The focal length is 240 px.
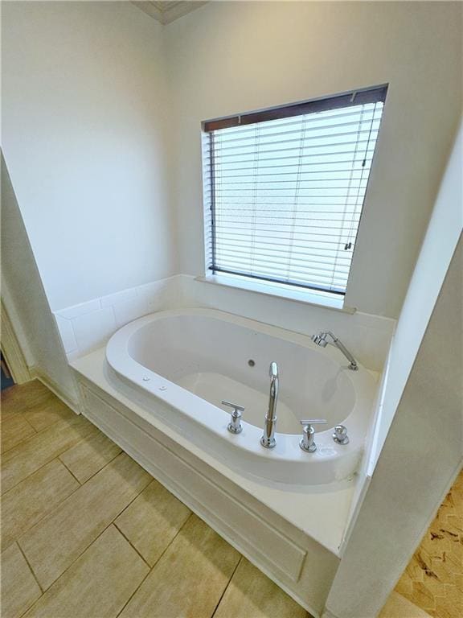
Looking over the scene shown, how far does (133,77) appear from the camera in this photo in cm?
151

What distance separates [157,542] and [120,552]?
0.16 metres

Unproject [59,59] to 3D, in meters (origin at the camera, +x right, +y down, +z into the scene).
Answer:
(-0.86, -1.25, 1.22)

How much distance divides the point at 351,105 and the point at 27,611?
260 centimetres

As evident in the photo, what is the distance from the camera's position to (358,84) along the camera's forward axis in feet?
3.73

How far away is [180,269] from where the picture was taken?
2172mm

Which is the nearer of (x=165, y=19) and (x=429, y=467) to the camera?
(x=429, y=467)

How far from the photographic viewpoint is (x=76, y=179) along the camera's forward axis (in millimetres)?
1416

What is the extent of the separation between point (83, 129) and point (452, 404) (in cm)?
196

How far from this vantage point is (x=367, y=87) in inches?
44.2

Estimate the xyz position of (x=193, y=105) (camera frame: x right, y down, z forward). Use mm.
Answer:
(-254, -1358, 1620)

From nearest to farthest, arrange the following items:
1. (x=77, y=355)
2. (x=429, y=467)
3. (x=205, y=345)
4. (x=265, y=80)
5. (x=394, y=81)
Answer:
(x=429, y=467) < (x=394, y=81) < (x=265, y=80) < (x=77, y=355) < (x=205, y=345)

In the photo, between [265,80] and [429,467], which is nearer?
[429,467]

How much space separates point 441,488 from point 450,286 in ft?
1.52

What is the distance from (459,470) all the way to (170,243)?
6.62 ft

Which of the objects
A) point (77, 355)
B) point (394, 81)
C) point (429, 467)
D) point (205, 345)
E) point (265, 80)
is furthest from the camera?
point (205, 345)

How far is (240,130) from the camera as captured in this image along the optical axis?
5.22ft

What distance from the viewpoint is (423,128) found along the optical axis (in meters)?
1.07

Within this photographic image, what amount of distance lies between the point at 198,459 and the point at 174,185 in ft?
6.15

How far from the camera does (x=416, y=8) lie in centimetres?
96

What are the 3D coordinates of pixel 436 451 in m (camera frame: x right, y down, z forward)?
(0.42, 0.29, 0.50)

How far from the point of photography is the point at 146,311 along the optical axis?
6.67 ft

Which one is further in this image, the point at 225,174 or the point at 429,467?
the point at 225,174
